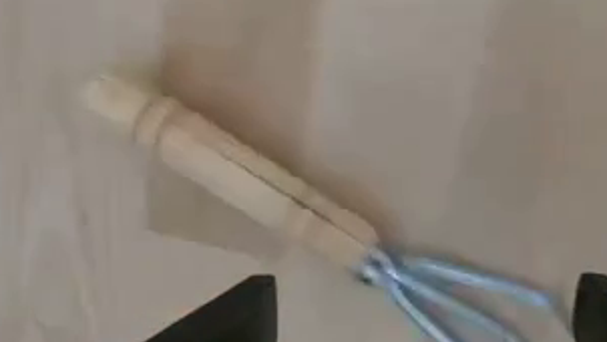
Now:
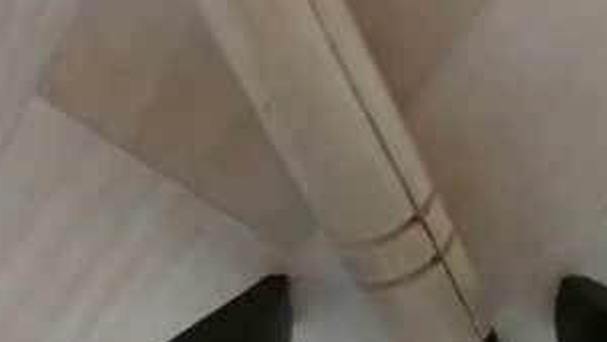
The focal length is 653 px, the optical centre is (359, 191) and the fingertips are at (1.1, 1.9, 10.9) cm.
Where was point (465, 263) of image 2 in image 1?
[350, 223]
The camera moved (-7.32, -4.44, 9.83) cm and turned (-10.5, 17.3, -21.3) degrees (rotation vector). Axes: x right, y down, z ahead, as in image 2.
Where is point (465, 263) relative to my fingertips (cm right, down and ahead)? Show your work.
Same point in image 1: (350, 223)
Lens distortion: small
Corrected for the turn = (350, 223) rotated by (10.5, -17.3, 21.3) degrees = (160, 59)
Disparity in x = 160 - 465 = -305 px
Pixels from centre = 160 - 359 = -199 px
Depth = (focal length * move right - pixels from centre * move ahead) / disparity = (653 * (-7.32) - (-199) * 9.83) / (-305) = (-4779.96 - (-1956.17)) / (-305) = -2823.79 / (-305) = 9.3 cm
Right of the camera = (x - centre x) * depth / focal length = (465 - 359) * 9.3 / 653 = 1.5 cm
Down from the camera = (y - centre y) * depth / focal length = (263 - 191) * 9.3 / 653 = 1.0 cm
Offset = (right, down, depth) - fingertips = (1.5, 1.0, 9.3) - (1.1, 1.9, 10.9) = (0.4, -0.9, -1.6) cm
If I closed now, would that point be between the fingertips? maybe
